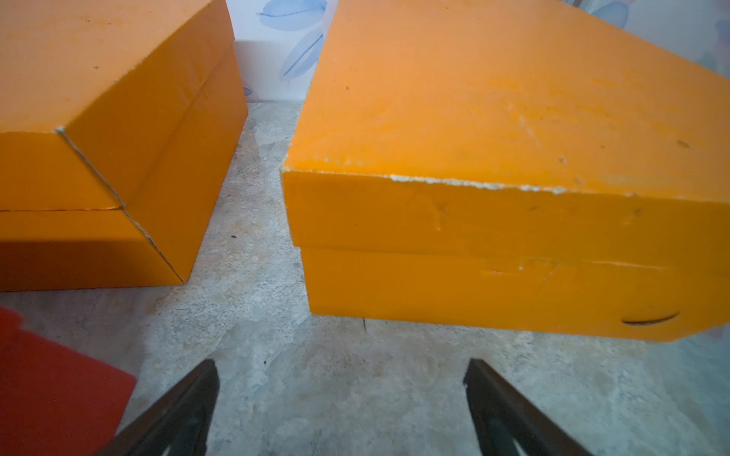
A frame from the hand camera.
- left or right the orange shoebox at pixel (505, 170): Right.
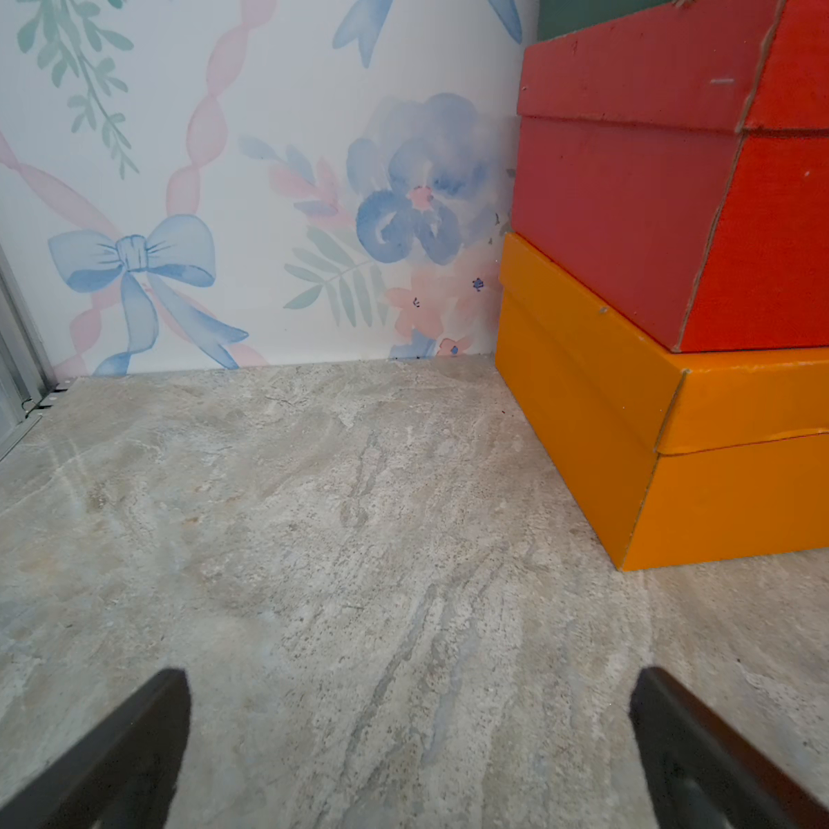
- left or right the bottom orange shoebox: Right.
